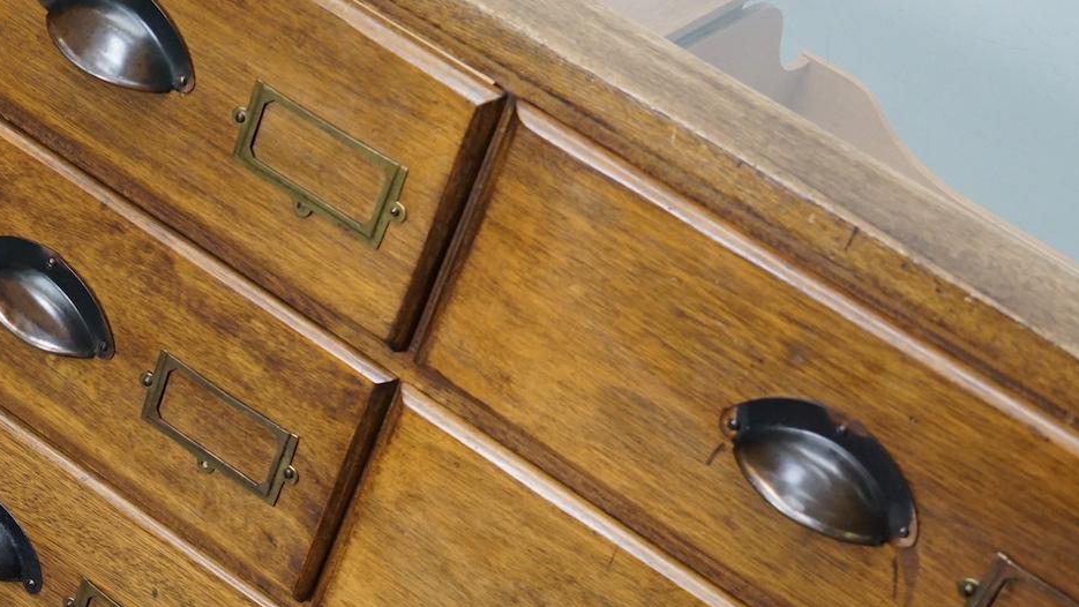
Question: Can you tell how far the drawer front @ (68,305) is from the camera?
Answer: 5.1 feet

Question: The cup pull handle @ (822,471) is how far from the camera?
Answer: 4.5 feet

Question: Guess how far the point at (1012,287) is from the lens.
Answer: 4.3 feet

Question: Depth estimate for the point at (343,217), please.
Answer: 4.7 feet

